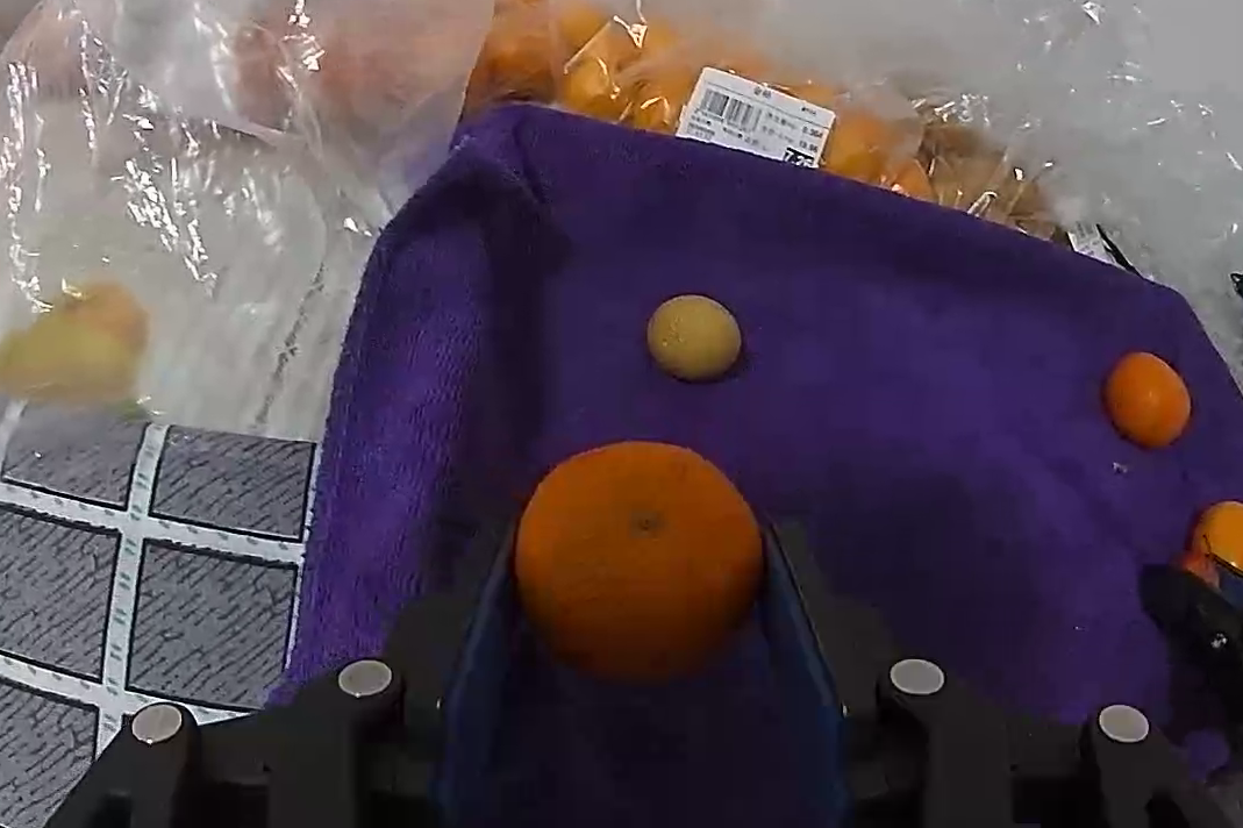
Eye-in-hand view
Quick one: in the image, is the purple cloth @ column 912, row 405 down or up from the small round orange fruit @ column 640, row 557? -> Up
If the robot picked up the purple cloth @ column 912, row 405 and set it down at the small round orange fruit @ column 640, row 557, would the object move farther from the camera or closer to the camera? -> Closer
Seen from the wrist camera, is moving the purple cloth @ column 912, row 405 toward the small round orange fruit @ column 640, row 557 a move to the right or to the left? -> Left
Hey, can you tell me if the small round orange fruit @ column 640, row 557 is narrower than 0.02 meters? -> Nope
